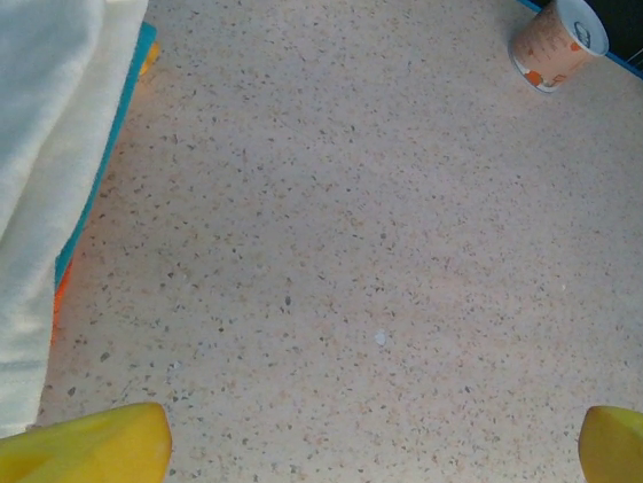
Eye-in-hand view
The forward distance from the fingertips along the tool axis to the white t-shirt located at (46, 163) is 8.7 centimeters.
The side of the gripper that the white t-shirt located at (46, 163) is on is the left.
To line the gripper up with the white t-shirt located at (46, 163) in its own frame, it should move 11.7 centimeters to the left and 3.4 centimeters up.
